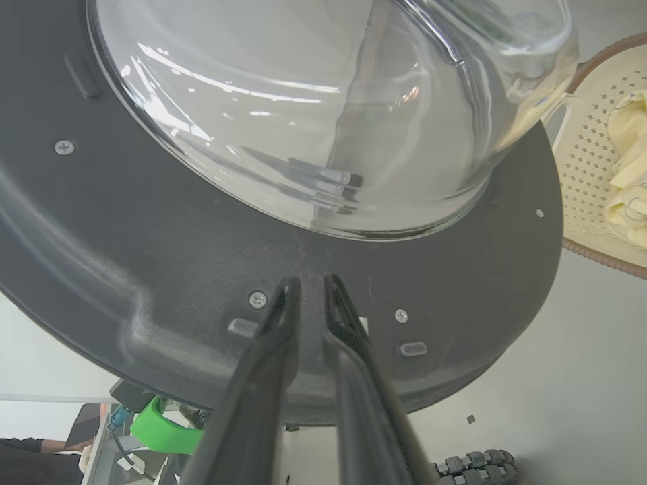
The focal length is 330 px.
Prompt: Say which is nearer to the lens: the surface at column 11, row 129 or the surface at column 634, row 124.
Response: the surface at column 11, row 129

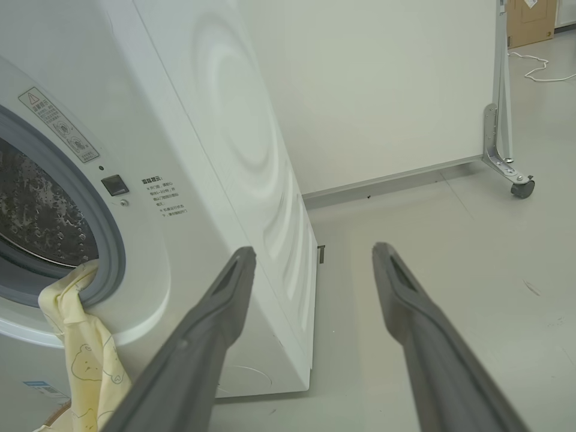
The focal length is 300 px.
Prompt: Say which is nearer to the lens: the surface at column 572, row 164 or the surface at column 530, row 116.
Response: the surface at column 572, row 164

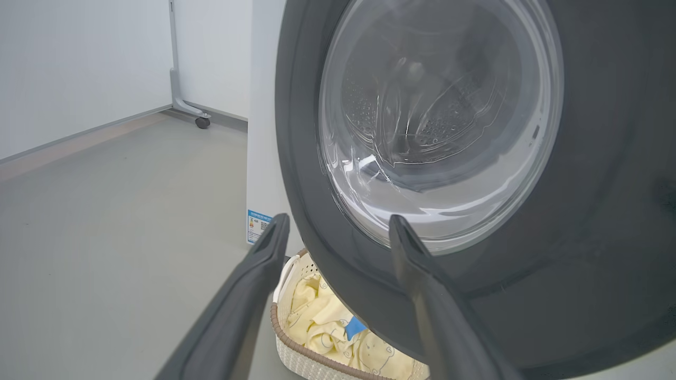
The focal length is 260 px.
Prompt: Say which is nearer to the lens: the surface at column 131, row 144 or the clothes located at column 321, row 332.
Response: the clothes located at column 321, row 332

